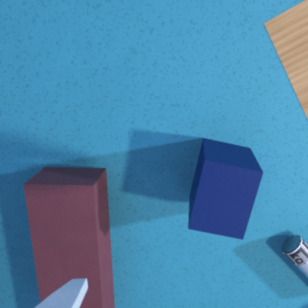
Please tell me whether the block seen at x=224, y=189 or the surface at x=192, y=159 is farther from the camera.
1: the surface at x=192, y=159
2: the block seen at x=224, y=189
1: the surface at x=192, y=159

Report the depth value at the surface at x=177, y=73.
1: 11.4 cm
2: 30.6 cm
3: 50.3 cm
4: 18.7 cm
4: 18.7 cm

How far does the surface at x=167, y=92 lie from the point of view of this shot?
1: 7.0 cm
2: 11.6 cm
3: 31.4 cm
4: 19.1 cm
4: 19.1 cm

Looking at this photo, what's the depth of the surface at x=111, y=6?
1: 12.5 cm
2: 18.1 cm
2: 18.1 cm

